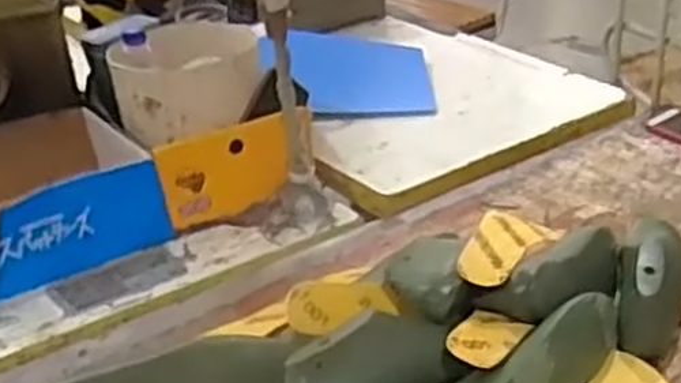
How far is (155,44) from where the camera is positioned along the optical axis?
128.8cm

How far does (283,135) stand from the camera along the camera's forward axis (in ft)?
4.125

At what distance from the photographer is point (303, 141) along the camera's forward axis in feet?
4.118

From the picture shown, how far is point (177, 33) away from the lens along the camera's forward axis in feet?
4.269

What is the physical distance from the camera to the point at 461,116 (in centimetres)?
147.4

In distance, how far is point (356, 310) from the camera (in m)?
0.951

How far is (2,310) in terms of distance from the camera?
1.130m

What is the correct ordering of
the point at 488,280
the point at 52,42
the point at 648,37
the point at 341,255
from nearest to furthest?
the point at 488,280 < the point at 341,255 < the point at 52,42 < the point at 648,37

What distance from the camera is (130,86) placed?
1259mm

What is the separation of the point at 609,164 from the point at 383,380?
2.008ft

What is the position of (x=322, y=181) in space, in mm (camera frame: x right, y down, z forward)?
(-23, -11, 1326)

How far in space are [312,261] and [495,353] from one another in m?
0.389

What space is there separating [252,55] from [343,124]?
233 millimetres

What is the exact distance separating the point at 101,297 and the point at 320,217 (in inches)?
11.60

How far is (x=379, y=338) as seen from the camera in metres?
0.877

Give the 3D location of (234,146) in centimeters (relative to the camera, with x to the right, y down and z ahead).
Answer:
(-13.3, -5.5, 126.3)

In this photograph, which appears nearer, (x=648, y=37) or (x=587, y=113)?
(x=587, y=113)

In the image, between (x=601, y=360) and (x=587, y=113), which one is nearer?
(x=601, y=360)

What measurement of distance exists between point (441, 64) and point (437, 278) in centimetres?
82.0

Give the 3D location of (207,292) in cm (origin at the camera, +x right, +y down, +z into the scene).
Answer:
(-15.5, 12.1, 113.8)

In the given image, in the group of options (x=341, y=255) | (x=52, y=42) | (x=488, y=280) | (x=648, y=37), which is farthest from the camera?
(x=648, y=37)

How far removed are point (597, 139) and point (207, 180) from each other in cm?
57.9

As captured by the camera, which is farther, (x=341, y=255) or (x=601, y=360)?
(x=341, y=255)
